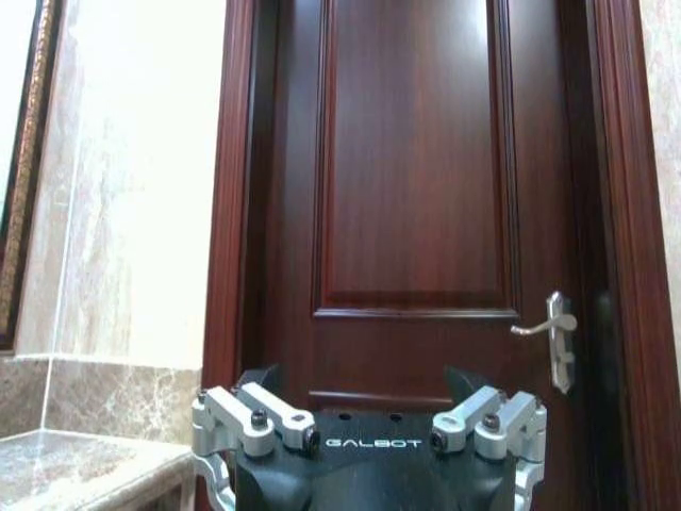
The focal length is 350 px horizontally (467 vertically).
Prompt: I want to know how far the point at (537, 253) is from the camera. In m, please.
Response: 0.699

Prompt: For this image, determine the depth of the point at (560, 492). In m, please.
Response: 0.636

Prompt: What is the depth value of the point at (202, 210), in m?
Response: 0.763

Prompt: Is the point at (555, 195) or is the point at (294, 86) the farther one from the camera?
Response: point at (294, 86)

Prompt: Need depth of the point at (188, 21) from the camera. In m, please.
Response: 0.845

